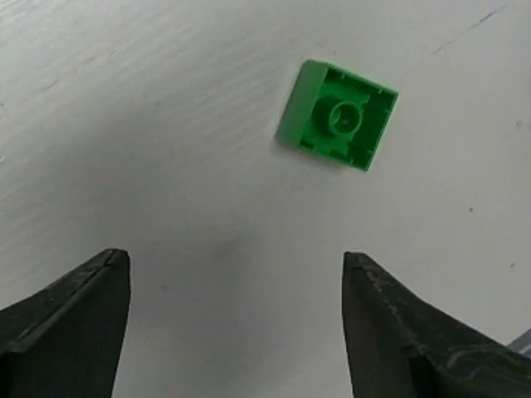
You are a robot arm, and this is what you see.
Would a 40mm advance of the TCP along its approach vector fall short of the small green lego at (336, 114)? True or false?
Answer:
True.
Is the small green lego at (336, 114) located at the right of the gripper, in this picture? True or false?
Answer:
True.
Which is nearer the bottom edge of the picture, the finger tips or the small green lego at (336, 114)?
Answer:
The finger tips.
